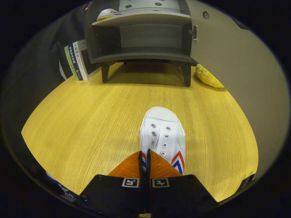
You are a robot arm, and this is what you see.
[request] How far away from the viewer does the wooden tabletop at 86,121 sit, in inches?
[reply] 9.1 inches from the camera.
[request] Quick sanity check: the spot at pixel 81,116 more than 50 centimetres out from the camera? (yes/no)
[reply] no
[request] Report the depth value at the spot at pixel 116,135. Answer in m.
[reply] The spot at pixel 116,135 sits about 0.201 metres away.
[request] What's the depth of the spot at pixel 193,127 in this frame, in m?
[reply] Estimated at 0.200 metres.
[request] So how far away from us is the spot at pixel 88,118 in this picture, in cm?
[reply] It's about 23.6 centimetres away.
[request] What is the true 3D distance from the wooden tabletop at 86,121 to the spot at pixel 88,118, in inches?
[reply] Approximately 0.4 inches.
